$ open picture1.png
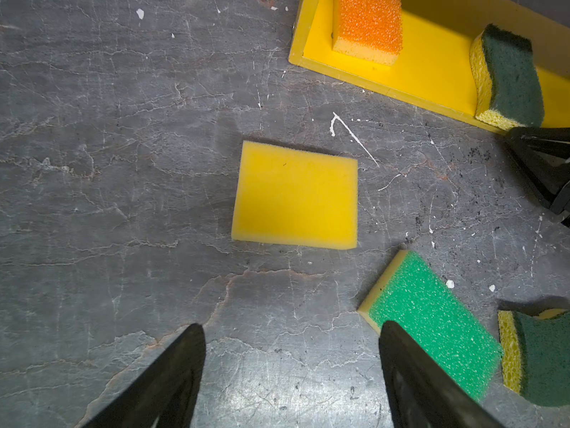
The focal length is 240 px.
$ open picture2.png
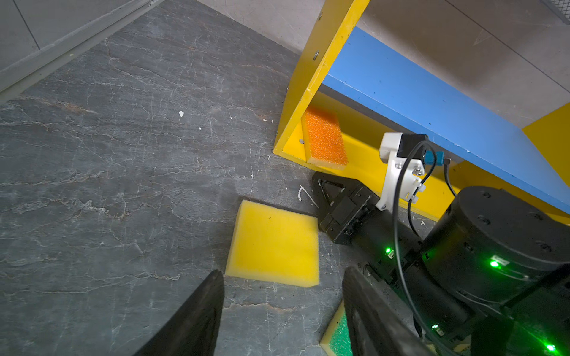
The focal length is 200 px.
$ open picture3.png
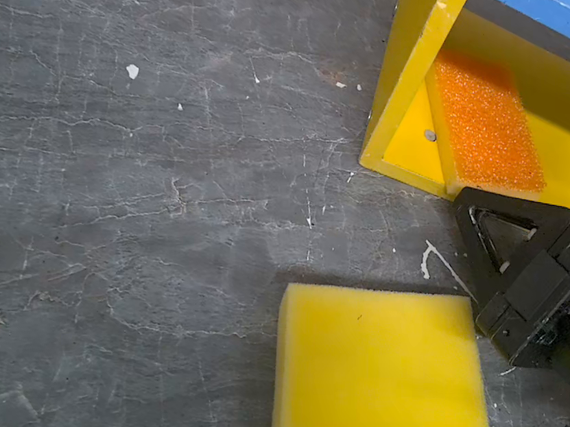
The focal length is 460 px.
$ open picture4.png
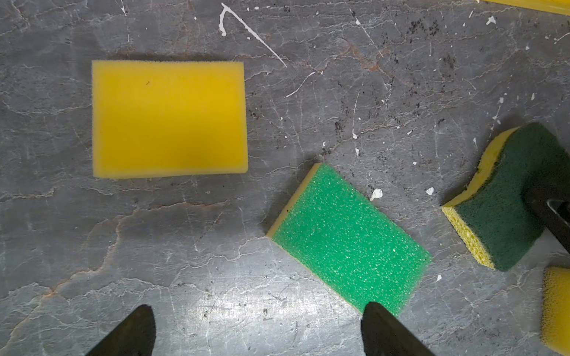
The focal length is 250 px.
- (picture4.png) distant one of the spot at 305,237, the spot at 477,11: the spot at 477,11
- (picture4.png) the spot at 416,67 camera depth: 240 millimetres
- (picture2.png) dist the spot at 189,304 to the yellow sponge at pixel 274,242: 150 millimetres
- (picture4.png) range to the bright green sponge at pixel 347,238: 193 millimetres
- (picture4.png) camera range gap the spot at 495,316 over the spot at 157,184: 66 millimetres
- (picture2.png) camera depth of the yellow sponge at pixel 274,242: 216 millimetres
